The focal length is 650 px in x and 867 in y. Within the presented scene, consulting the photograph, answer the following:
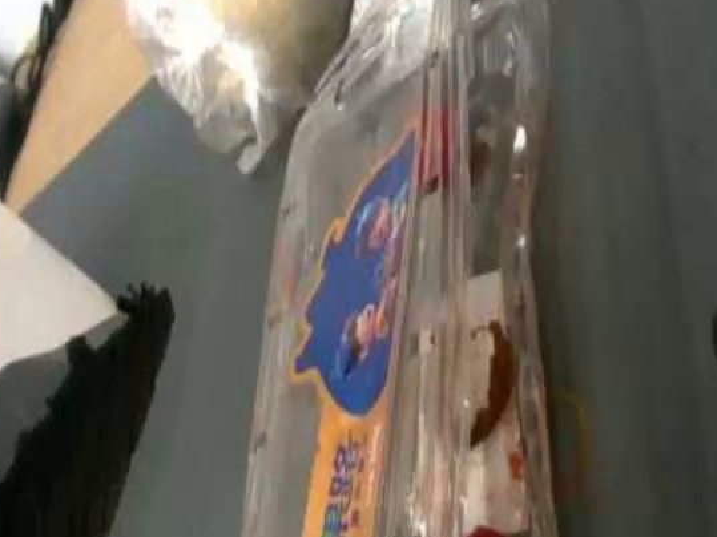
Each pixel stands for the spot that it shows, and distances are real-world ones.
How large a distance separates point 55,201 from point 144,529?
13.33 inches

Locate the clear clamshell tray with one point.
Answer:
(385, 392)

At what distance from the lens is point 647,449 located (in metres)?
0.163

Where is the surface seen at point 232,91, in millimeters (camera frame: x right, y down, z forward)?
(-56, -59, 295)

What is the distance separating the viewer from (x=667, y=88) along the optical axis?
193 mm

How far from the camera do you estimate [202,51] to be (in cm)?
28.8

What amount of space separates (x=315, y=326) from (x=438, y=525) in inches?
2.82

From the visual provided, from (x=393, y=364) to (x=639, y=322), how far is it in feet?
0.230

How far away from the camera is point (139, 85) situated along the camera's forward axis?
51.9 centimetres

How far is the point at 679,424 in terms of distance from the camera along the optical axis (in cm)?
16.0

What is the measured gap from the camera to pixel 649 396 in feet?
0.549

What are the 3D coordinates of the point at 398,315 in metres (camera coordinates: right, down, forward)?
(0.011, 0.009, 0.170)

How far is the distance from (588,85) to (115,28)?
1.720 feet

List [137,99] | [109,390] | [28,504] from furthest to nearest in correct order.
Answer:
[137,99] → [109,390] → [28,504]

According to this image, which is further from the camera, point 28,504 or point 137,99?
point 137,99

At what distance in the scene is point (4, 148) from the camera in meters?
0.747

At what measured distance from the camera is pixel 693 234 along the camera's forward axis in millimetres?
173
